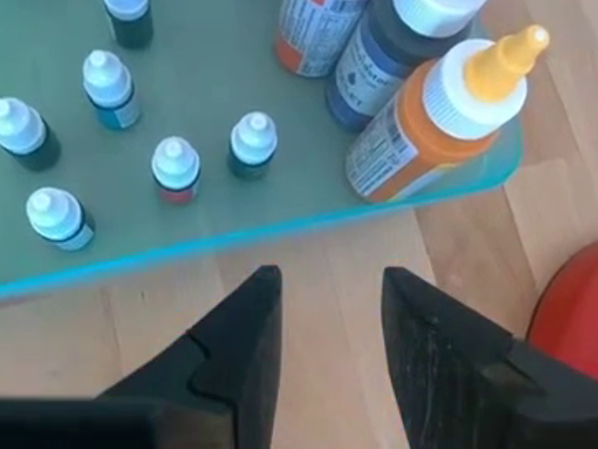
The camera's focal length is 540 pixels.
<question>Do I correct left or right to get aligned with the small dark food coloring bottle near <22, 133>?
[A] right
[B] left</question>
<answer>[B]</answer>
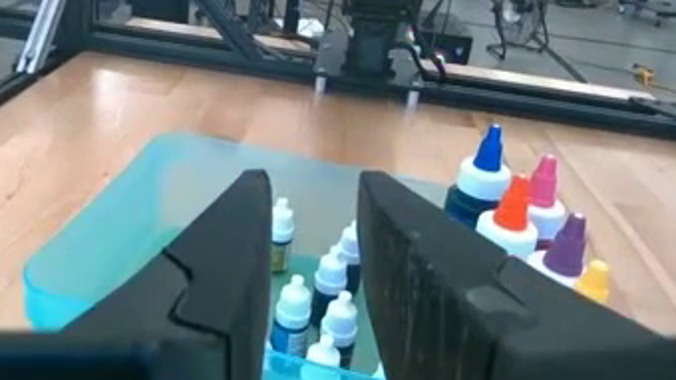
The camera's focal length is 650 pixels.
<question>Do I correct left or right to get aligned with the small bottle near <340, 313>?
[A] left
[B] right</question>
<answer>[B]</answer>
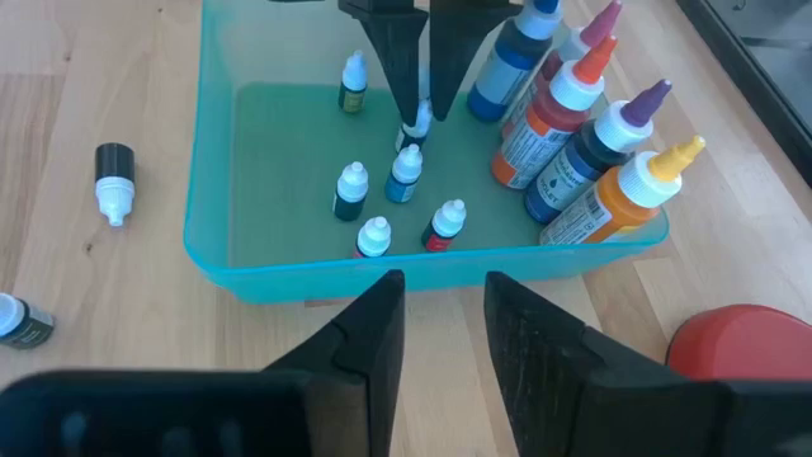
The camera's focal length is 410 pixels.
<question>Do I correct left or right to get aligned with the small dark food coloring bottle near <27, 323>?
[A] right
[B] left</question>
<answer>[B]</answer>
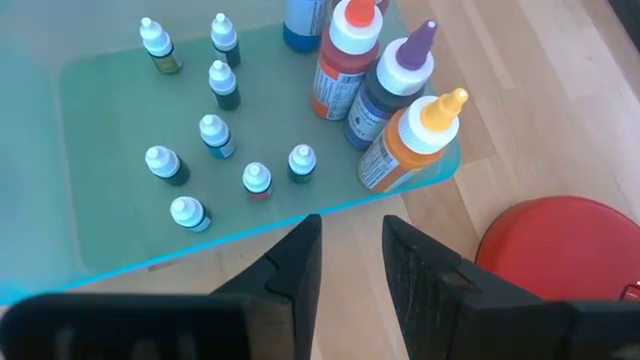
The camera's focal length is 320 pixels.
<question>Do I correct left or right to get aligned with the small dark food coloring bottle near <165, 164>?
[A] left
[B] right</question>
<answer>[A]</answer>
